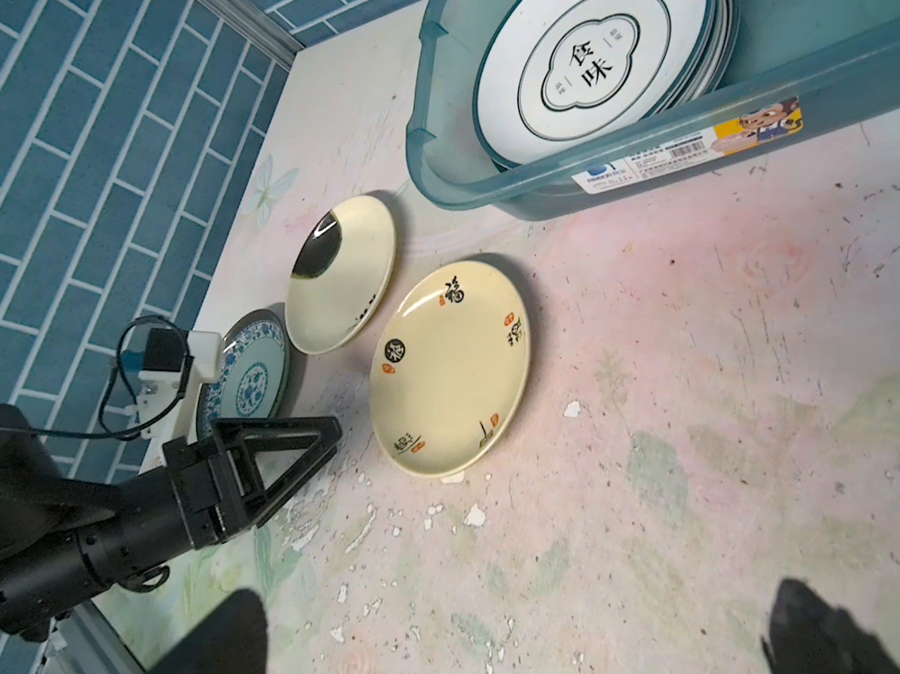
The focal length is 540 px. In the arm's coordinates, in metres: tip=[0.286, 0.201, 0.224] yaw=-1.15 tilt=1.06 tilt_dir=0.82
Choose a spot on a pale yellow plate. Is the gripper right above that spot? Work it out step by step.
Pale yellow plate: pixel (455, 344)
Going straight down, the gripper lands at: (763, 599)
Error right in the picture ≈ -0.191 m
Error up in the picture ≈ 0.161 m
Picture right, in the arm's axes = (cos(yaw), sin(yaw)) = (cos(-1.15), sin(-1.15)) = (0.408, -0.913)
Picture up, in the arm's axes = (-sin(yaw), cos(yaw)) = (0.913, 0.408)
Move = error right · picture right + error up · picture up = -0.191 · (0.408, -0.913) + 0.161 · (0.913, 0.408) = (0.069, 0.240) m
Target = tip + move = (0.286, 0.201) + (0.069, 0.240) = (0.355, 0.441) m
Distance to move = √(0.069² + 0.240²) = 0.250 m
Lined up (within 0.02 m)? 0.250 ≥ 0.02, so no
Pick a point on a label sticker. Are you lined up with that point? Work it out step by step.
Label sticker: pixel (735, 139)
Going straight down, the gripper lands at: (763, 599)
Error right in the picture ≈ 0.037 m (measured parallel to the ground, though from here the point appears left of the landing spot)
Error up in the picture ≈ 0.212 m
Picture right, in the arm's axes = (cos(yaw), sin(yaw)) = (cos(-1.15), sin(-1.15)) = (0.408, -0.913)
Picture up, in the arm's axes = (-sin(yaw), cos(yaw)) = (0.913, 0.408)
Move = error right · picture right + error up · picture up = 0.037 · (0.408, -0.913) + 0.212 · (0.913, 0.408) = (0.209, 0.053) m
Target = tip + move = (0.286, 0.201) + (0.209, 0.053) = (0.495, 0.254) m
Distance to move = √(0.209² + 0.053²) = 0.216 m
Lined up (within 0.02 m)? 0.216 ≥ 0.02, so no
